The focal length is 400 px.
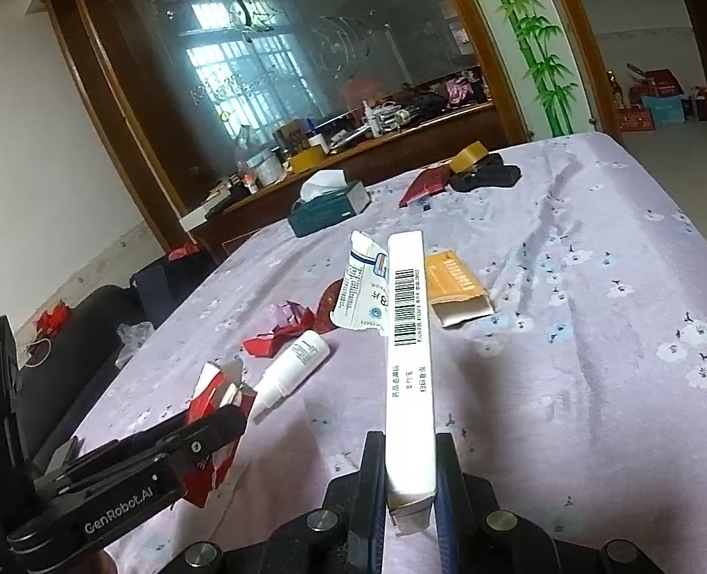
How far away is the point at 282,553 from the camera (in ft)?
0.211

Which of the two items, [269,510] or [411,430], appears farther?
[269,510]

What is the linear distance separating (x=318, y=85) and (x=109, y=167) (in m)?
1.225

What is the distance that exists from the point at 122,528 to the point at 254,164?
1.287m

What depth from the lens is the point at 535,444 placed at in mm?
182

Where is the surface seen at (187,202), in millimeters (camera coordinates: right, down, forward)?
(-694, -364, 1526)

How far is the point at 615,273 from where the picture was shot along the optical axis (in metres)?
0.264

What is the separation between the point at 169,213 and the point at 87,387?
0.835 m

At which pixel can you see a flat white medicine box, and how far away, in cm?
(409, 360), 12.6 cm

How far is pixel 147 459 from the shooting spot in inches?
5.53

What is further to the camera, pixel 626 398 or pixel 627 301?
pixel 627 301

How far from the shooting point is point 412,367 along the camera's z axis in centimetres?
12.4

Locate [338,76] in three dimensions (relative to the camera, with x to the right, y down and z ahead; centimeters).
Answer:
(-6.7, -67.1, 112.8)

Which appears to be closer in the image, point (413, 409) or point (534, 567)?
point (534, 567)

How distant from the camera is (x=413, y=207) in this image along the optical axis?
2.082 ft

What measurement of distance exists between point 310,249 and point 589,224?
1.482ft

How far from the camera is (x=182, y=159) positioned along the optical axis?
59.41 inches

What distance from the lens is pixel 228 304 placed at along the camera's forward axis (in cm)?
65.6
